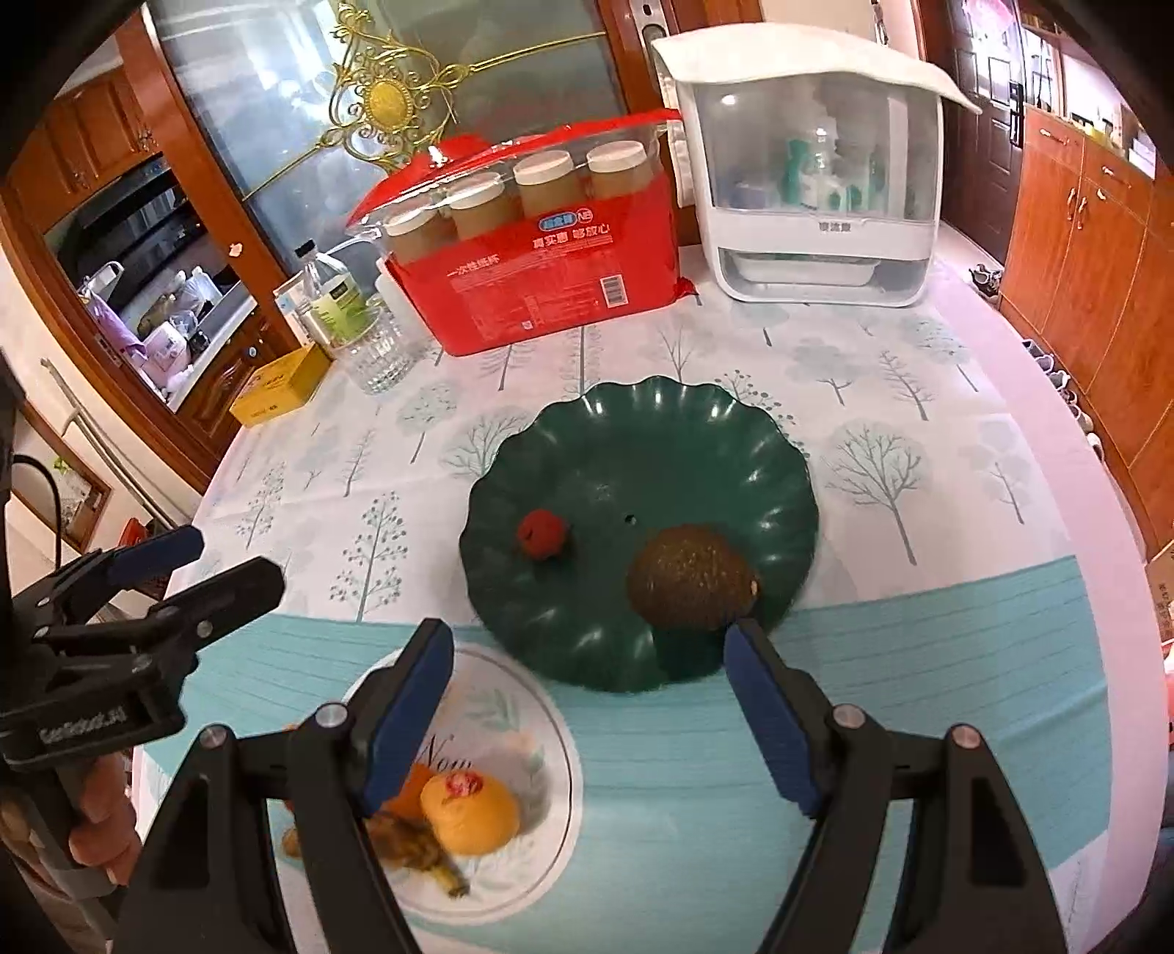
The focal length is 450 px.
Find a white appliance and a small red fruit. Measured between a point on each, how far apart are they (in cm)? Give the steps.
White appliance: at (814, 183), depth ≈ 29.4 cm
Small red fruit: at (542, 533), depth ≈ 29.0 cm
Offset in the image plane ≈ 39.4 cm
Depth offset = 29.4 - 29.0 = 0.4 cm
Straight-line distance = sqrt(offset in the image plane^2 + depth offset^2) = sqrt(39.4^2 + 0.4^2) = 39.4 cm
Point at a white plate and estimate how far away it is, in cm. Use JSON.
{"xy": [528, 704], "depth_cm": 25.9}
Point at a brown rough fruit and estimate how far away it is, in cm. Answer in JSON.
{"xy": [691, 577], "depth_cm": 22.1}
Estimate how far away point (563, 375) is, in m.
0.425
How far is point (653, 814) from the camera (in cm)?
20.5
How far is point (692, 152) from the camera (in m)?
0.305
